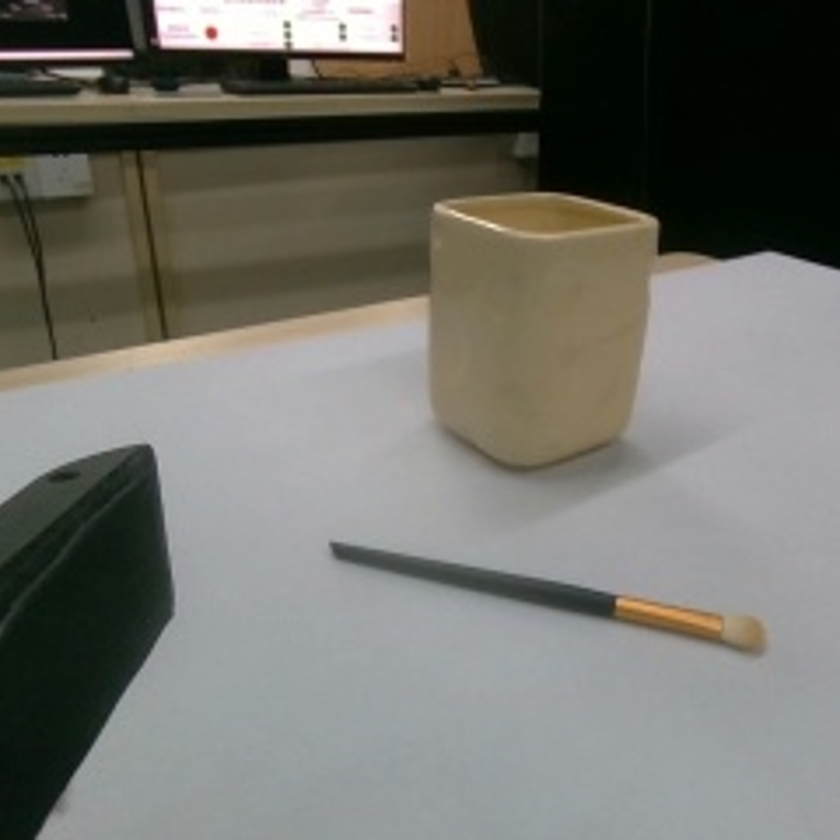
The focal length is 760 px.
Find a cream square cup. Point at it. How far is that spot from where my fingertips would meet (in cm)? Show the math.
Where the fingertips would meet: at (526, 463), depth: about 11.2 cm
Cream square cup: at (540, 253), depth: about 29.8 cm
Ahead = object depth - fingertip depth = 29.8 - 11.2 = 18.6 cm
Right of the fingertips: about 2.4 cm
Down from the fingertips: about -7.1 cm
Straight-line distance = sqrt(ahead^2 + right^2 + down^2) = sqrt(18.6^2 + 2.4^2 + (-7.1)^2) = 20.1 cm
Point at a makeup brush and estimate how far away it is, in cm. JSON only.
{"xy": [736, 631], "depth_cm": 24.9}
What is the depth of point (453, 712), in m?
0.219
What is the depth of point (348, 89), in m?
1.625
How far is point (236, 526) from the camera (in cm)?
30.0
